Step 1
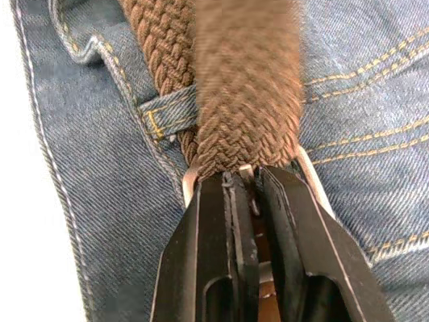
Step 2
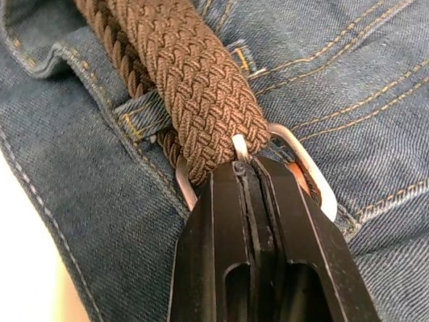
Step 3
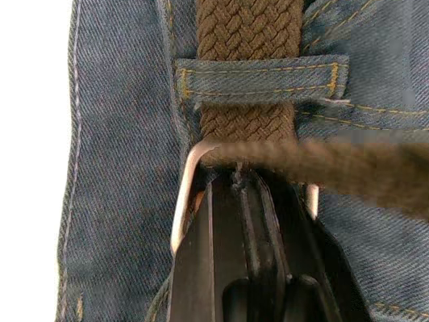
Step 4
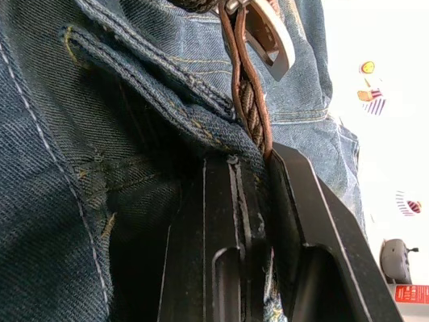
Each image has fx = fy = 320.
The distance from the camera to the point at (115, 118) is 10.1 centimetres.
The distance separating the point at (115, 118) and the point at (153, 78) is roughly 2.5 centimetres.
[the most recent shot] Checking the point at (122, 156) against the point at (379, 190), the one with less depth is the point at (122, 156).
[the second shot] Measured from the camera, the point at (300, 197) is 7.0 centimetres away.
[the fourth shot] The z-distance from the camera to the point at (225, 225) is 6.2 centimetres.
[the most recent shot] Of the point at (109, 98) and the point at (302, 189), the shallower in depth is the point at (302, 189).
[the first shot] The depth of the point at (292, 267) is 6.0 centimetres.
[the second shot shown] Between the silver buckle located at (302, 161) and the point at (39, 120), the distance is 9.9 centimetres.
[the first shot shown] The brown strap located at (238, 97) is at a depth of 8.3 centimetres.
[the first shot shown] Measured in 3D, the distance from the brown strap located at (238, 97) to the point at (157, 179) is 4.4 centimetres.
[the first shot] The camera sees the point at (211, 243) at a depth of 6.2 centimetres.
